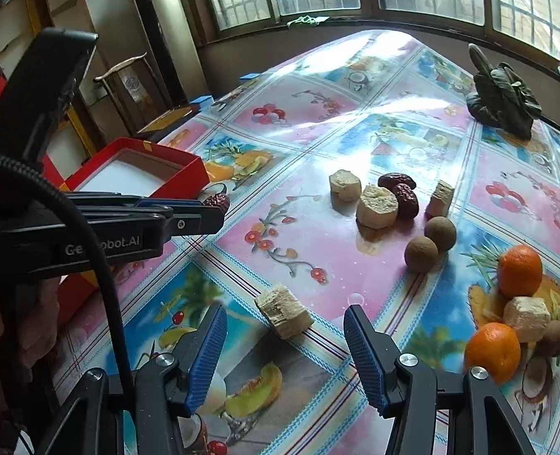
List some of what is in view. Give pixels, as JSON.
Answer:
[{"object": "tall pale cylinder", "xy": [151, 22]}]

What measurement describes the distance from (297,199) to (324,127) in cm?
13.6

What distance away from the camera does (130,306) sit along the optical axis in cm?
16.2

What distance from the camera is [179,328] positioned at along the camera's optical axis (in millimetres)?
144

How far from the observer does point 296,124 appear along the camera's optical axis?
305mm

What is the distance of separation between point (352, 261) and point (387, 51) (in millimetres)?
431

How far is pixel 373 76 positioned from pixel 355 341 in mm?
390

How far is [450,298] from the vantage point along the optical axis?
123 millimetres

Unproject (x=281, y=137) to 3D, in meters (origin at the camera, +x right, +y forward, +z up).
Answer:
(0.001, 0.290, 0.107)

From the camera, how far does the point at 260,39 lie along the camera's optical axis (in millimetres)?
1305

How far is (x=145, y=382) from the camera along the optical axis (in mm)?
59

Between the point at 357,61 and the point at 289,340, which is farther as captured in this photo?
the point at 357,61

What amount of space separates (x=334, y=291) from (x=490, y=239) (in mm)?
128

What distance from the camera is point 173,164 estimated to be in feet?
0.893

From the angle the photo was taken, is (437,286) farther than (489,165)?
No

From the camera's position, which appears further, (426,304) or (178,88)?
(178,88)

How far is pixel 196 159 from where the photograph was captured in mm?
217

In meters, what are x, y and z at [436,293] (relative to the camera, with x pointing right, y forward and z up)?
(0.093, 0.128, -0.038)
